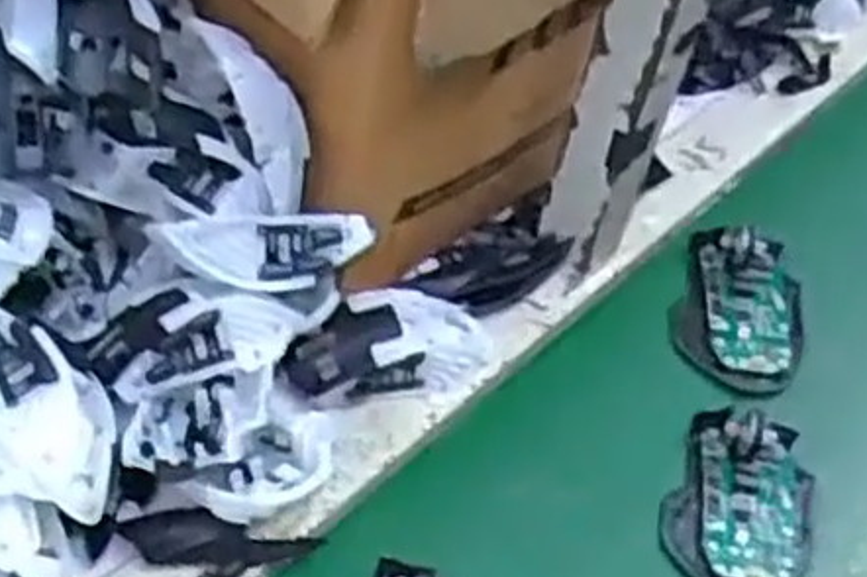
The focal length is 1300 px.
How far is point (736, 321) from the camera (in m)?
0.724
